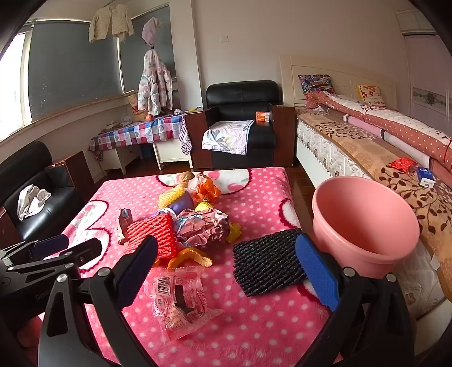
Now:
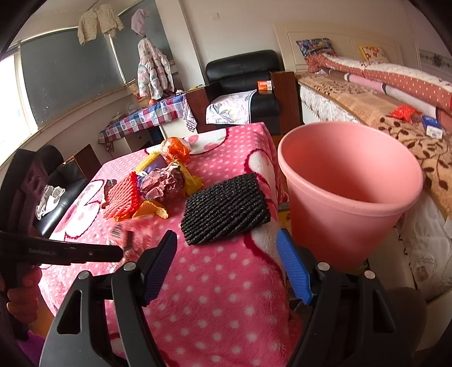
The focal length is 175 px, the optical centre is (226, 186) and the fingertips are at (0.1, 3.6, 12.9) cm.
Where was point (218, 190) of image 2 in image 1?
[269, 244]
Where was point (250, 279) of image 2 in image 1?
[311, 320]
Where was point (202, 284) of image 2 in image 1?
[268, 330]
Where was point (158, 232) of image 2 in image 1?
[204, 282]
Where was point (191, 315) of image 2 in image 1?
[266, 356]
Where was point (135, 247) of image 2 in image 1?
[190, 305]
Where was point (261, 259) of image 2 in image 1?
[316, 303]
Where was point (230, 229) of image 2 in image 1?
[290, 281]
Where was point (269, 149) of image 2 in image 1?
[291, 197]
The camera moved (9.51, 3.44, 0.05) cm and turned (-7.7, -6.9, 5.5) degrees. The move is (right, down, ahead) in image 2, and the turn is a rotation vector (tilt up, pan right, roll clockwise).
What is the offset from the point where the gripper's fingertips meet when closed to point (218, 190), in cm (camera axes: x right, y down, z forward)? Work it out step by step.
Match in image 1: (269, 244)
Lens distortion: small
Without the rotation = (269, 244) rotated by (7.7, 6.9, -5.5) degrees = (295, 215)
Shift in x = 295 − 218 = 77 px
Pixels from centre = 295 − 226 = 69 px
Depth = (focal length × move right − pixels from centre × move ahead) / shift = (175 × 9.51 − 69 × 0.05) / 77 = (1664.25 − 3.45) / 77 = 1660.8 / 77 = 21.6 cm
Right of the camera = (x − centre x) × depth / focal length = (218 − 226) × 21.6 / 175 = -1.0 cm
Down from the camera = (y − centre y) × depth / focal length = (190 − 186) × 21.6 / 175 = 0.5 cm
Offset = (right, down, depth) − fingertips = (-1.0, 0.5, 21.6) − (0.1, 3.6, 12.9) = (-1.1, -3.1, 8.7) cm
Between the fingers? no
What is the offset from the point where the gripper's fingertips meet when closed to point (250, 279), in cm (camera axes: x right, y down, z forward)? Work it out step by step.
Match in image 1: (311, 320)
Lens distortion: too large to triangulate
Depth by eye ≈ 12.9 cm
Right of the camera ≈ 2.0 cm
Down from the camera ≈ 7.8 cm
Offset = (right, down, depth) − fingertips = (2.0, 7.8, 12.9) − (0.1, 3.6, 12.9) = (1.9, 4.2, 0.0) cm
Between the fingers? no
